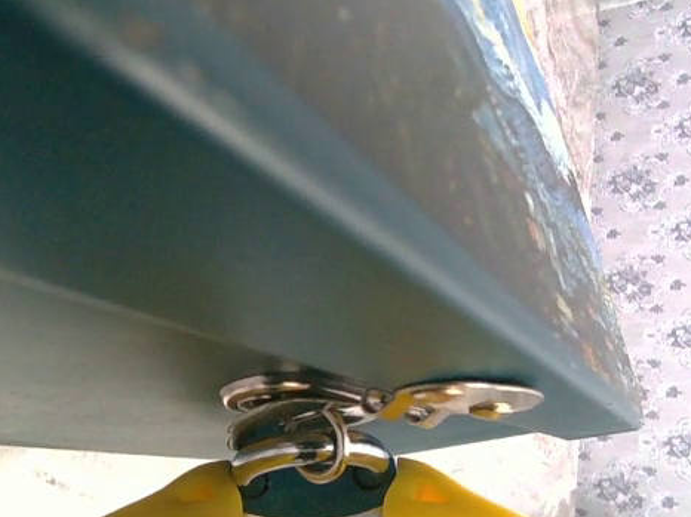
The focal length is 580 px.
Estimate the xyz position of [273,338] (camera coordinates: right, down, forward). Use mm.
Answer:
(-8, 9, 62)

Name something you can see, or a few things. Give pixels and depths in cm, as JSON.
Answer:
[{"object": "padlock", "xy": [313, 473], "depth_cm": 8.1}, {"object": "small hasp", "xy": [458, 402], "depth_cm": 8.2}]

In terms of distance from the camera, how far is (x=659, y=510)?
630 mm

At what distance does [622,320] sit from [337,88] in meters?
0.71

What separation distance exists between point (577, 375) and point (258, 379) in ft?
0.15

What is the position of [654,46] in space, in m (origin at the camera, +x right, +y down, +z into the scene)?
(0.356, -0.244, 0.705)

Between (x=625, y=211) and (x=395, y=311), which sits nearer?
(x=395, y=311)

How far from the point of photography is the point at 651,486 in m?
0.64

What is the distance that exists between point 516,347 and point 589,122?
0.63 meters

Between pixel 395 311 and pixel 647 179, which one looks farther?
pixel 647 179

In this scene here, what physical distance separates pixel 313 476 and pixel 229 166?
0.06 metres

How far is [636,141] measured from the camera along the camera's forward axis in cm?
69.9

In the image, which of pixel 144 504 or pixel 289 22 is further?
pixel 144 504

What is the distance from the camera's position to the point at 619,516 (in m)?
0.65

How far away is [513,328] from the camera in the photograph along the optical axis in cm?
6.6

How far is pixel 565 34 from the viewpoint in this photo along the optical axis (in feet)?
1.76

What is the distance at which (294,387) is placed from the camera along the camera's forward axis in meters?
0.08

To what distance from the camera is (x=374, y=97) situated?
50 mm
